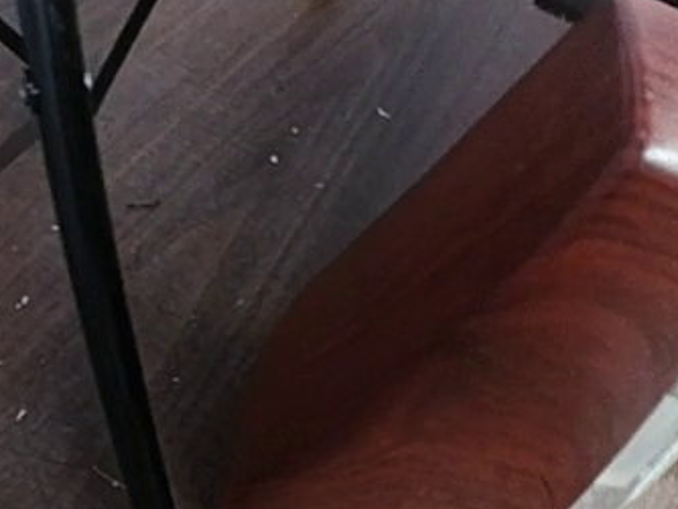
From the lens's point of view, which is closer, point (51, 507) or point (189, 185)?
point (51, 507)

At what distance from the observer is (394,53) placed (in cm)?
37.6

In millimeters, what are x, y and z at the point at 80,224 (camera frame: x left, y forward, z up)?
(60, 151, 7)

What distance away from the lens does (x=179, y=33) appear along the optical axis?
13.95 inches

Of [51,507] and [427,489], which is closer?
[427,489]

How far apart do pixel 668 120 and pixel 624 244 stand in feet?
0.058

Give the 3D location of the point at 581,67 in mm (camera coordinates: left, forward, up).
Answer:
(-37, 96, 28)

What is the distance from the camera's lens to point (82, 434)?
0.231 m

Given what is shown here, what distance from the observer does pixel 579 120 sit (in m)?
0.091

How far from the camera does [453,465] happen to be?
135 millimetres

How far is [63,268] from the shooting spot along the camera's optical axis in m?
0.266

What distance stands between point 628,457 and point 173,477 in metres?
0.164

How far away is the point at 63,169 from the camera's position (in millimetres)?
145

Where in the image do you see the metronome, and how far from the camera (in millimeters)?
[526,317], 101 millimeters

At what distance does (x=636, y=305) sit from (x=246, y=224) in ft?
0.720

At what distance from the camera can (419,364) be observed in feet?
0.386

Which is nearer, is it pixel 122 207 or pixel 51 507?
pixel 51 507
